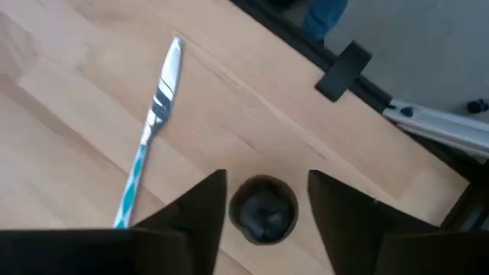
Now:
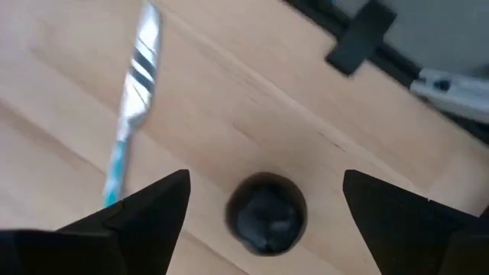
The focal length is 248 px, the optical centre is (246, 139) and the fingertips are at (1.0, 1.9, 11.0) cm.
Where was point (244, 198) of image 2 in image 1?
[245, 196]
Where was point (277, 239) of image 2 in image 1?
[272, 229]
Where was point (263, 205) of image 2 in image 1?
[262, 201]
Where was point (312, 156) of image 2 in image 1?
[302, 164]
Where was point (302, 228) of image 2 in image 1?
[294, 221]
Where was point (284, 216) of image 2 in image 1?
[279, 210]
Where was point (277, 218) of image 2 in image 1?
[273, 211]
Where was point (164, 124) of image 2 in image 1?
[180, 132]
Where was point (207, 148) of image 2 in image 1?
[215, 154]
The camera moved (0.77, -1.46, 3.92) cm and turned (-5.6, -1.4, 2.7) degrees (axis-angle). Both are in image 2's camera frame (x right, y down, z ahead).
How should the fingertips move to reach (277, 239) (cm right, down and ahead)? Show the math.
Same point in image 1: (272, 229)
Lens distortion: small
With the camera's turn undone = (272, 229) rotated by (5.6, 1.4, -2.7) degrees = (281, 201)
Parallax in y = 201 − 239 = -38 px
Pixels from centre = 201 − 139 = 62 px
Depth = (focal length × move down − pixels from centre × move ahead) / parallax = (248 × (-1.46) − 62 × 3.92) / (-38) = (-362.08 − 243.04) / (-38) = -605.12 / (-38) = 15.9 cm
Right of the camera = (x − centre x) × depth / focal length = (277 − 246) × 15.9 / 248 = 2.0 cm
Down from the camera = (y − centre y) × depth / focal length = (239 − 139) × 15.9 / 248 = 6.4 cm
From the fingertips = (right, down, depth) − fingertips = (2.0, 6.4, 15.9) − (1.0, 1.9, 11.0) = (1.0, 4.5, 4.9) cm
If I closed now, would that point be between the fingertips? no
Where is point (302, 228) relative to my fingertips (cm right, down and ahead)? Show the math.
Same point in image 1: (294, 221)
Lens distortion: small
With the camera's turn undone = (294, 221) rotated by (5.6, 1.4, -2.7) degrees = (302, 193)
Parallax in y = 193 − 228 = -35 px
Pixels from centre = 193 − 139 = 54 px
Depth = (focal length × move down − pixels from centre × move ahead) / parallax = (248 × (-1.46) − 54 × 3.92) / (-35) = (-362.08 − 211.68) / (-35) = -573.76 / (-35) = 16.4 cm
Right of the camera = (x − centre x) × depth / focal length = (302 − 246) × 16.4 / 248 = 3.7 cm
Down from the camera = (y − centre y) × depth / focal length = (228 − 139) × 16.4 / 248 = 5.9 cm
From the fingertips = (right, down, depth) − fingertips = (3.7, 5.9, 16.4) − (1.0, 1.9, 11.0) = (2.7, 4.0, 5.4) cm
If I closed now, would that point be between the fingertips? no
